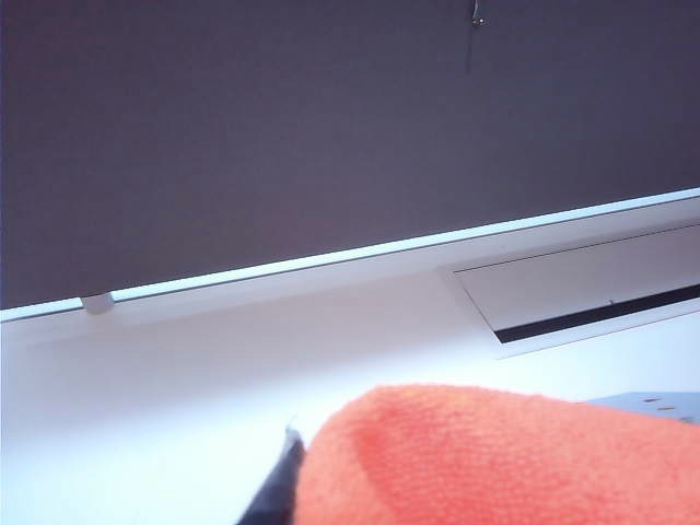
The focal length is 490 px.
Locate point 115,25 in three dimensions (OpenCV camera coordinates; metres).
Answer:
(-0.145, -0.141, 0.296)

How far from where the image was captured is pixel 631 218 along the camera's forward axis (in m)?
0.548

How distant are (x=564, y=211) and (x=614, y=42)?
0.586ft

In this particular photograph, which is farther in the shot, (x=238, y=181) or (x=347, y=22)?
(x=238, y=181)

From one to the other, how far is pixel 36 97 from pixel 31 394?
0.691 feet

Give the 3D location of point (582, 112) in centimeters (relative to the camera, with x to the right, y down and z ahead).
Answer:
(19.7, -13.4, 44.0)

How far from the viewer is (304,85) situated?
35.3 cm

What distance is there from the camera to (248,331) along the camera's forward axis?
16.35 inches

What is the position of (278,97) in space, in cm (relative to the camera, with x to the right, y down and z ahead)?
(-5.7, -11.8, 35.3)

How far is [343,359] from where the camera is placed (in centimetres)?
39.5

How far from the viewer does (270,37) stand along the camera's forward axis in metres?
0.326

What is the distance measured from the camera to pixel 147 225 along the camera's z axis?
0.386m

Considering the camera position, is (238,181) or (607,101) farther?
(607,101)

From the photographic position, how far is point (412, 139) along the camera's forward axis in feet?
1.335

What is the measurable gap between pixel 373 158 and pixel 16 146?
24.8cm

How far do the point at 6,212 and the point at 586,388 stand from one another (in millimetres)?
438

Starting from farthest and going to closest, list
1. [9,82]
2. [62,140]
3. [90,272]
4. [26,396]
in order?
[90,272], [26,396], [62,140], [9,82]

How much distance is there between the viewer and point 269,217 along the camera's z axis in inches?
16.31

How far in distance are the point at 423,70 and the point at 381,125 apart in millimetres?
51

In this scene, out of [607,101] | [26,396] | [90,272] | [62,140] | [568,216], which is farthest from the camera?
[568,216]

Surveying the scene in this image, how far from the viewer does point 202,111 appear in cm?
34.3

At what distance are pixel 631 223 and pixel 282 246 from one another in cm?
37.8
